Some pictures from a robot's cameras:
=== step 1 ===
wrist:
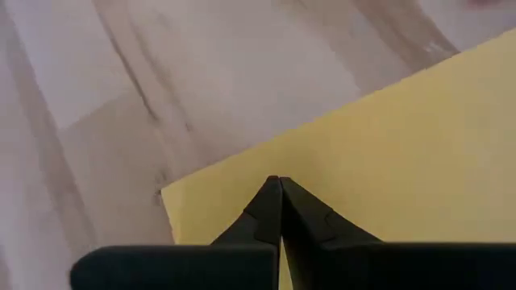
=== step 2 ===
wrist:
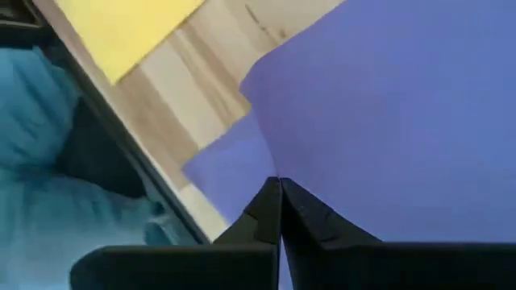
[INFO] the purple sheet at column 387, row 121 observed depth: 17.7 cm
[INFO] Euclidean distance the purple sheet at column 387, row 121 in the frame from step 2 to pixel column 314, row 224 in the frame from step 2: 13.7 cm
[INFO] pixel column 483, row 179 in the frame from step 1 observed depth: 9.6 cm
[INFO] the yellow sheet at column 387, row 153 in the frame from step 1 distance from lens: 10.3 cm
